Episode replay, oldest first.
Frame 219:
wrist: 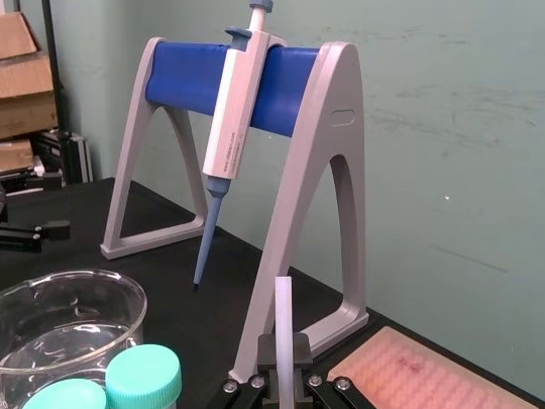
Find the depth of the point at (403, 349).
12.3 inches

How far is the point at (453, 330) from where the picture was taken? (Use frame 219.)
27.0 inches

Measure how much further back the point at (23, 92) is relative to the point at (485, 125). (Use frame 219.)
37.4 inches

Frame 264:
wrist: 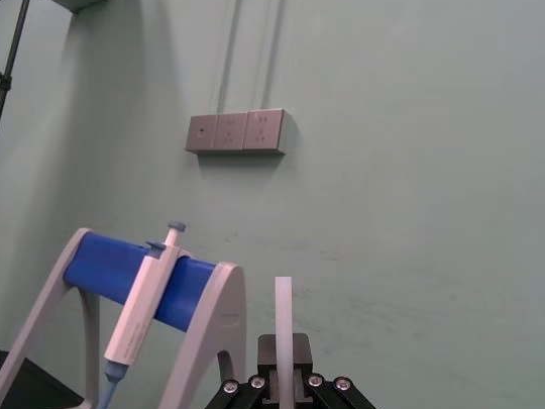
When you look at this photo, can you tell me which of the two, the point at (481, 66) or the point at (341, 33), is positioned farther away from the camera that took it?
the point at (341, 33)

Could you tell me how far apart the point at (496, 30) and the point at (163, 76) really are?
31.8 inches

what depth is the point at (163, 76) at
43.1 inches

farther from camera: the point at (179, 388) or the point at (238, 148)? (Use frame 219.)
the point at (238, 148)

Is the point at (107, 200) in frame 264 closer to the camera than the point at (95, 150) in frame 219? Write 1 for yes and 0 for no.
1

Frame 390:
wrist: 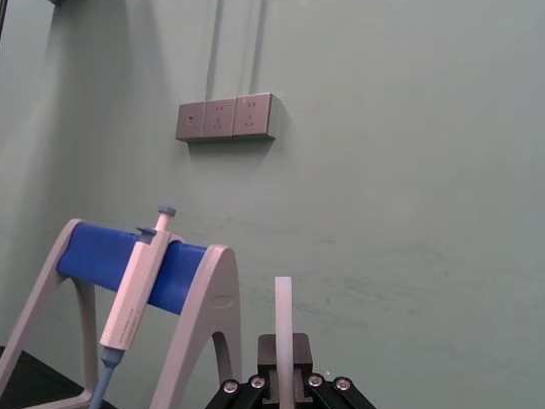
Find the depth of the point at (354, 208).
28.3 inches

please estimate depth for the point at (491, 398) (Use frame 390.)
22.5 inches

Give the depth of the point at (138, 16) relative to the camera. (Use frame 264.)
47.6 inches

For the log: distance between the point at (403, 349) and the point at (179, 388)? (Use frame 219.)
7.6 inches

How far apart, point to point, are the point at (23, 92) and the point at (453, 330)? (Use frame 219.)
66.1 inches

